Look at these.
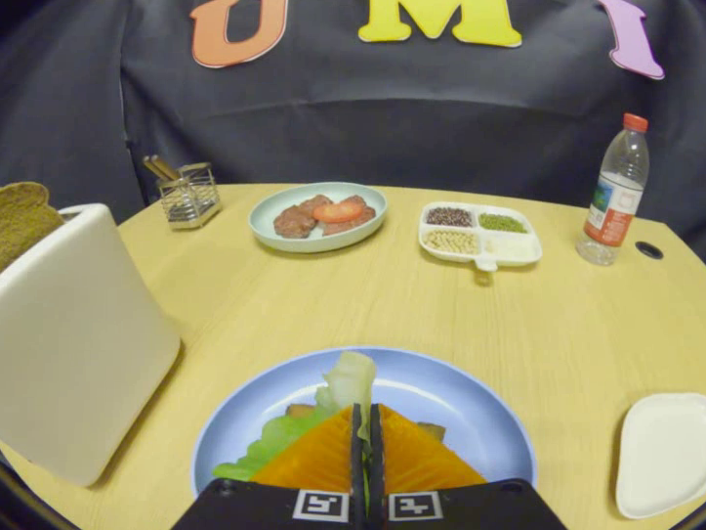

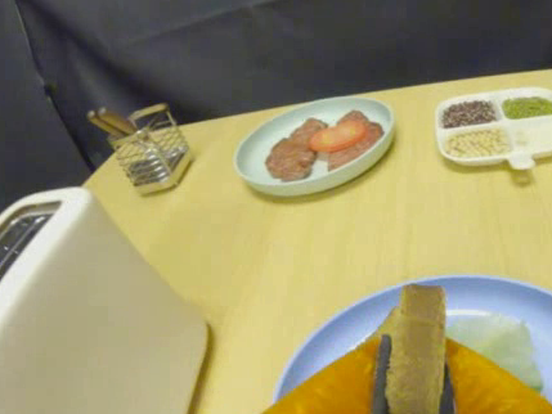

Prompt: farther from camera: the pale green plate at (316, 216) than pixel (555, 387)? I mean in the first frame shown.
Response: Yes.

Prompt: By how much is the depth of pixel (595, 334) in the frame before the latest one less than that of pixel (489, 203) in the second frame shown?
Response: 3.9 inches.

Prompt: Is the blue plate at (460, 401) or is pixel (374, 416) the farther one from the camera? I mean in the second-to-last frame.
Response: The blue plate at (460, 401).

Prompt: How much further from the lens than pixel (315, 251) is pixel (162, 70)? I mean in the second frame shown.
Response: 16.8 inches.

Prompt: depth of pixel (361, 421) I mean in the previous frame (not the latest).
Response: 4.7 inches.

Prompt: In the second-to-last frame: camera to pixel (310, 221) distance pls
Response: 17.5 inches.

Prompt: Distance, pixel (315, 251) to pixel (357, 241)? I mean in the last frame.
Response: 1.5 inches.

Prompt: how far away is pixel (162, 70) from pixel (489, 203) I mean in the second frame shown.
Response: 27.9 inches.

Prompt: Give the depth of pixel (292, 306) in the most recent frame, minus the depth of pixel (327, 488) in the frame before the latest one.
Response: 10.0 inches.

